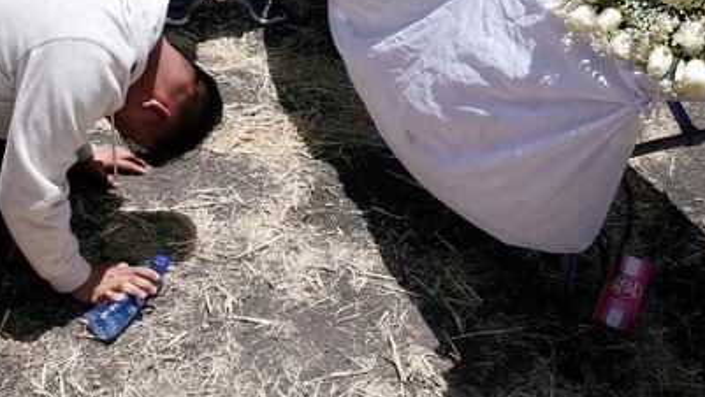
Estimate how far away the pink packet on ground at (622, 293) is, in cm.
275.6
